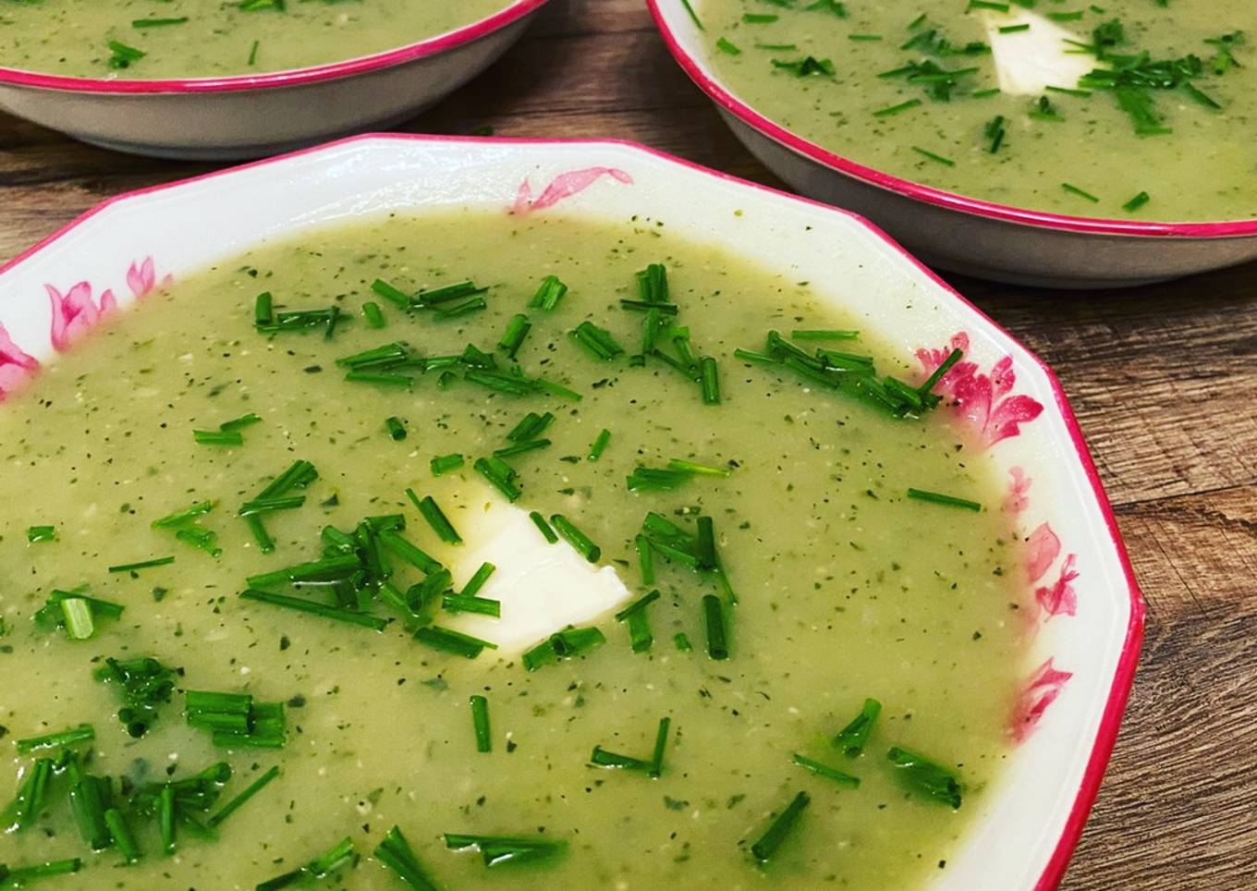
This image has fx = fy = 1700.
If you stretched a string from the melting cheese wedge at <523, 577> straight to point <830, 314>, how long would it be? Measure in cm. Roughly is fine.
9 centimeters

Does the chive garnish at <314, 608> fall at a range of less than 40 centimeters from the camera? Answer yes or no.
Yes

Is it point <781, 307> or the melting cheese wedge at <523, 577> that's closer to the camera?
The melting cheese wedge at <523, 577>

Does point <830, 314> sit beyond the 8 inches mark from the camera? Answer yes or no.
Yes

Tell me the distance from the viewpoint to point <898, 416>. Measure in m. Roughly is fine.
0.32 meters

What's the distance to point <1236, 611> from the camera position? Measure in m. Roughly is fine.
0.31 meters

